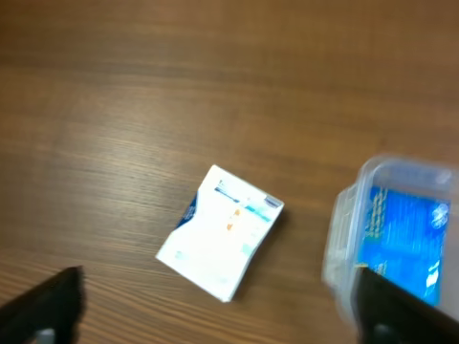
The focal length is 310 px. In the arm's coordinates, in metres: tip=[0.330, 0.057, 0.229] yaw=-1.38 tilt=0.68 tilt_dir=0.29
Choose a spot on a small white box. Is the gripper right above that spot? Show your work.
Small white box: pixel (210, 247)
Spot straight below the gripper: (236, 255)
Error right in the image ≈ -0.025 m
Error up in the image ≈ 0.008 m
Image right, in the arm's axes = (cos(yaw), sin(yaw)) = (cos(-1.38), sin(-1.38)) = (0.190, -0.982)
Image up, in the arm's axes = (-sin(yaw), cos(yaw)) = (0.982, 0.190)
Move = error right × image right + error up × image up = -0.025 × (0.190, -0.982) + 0.008 × (0.982, 0.190) = (0.003, 0.026) m
Target = tip + move = (0.330, 0.057) + (0.003, 0.026) = (0.333, 0.083) m
Distance to move = √(0.003² + 0.026²) = 0.026 m
Lined up (within 0.02 m)? 0.026 ≥ 0.02, so no
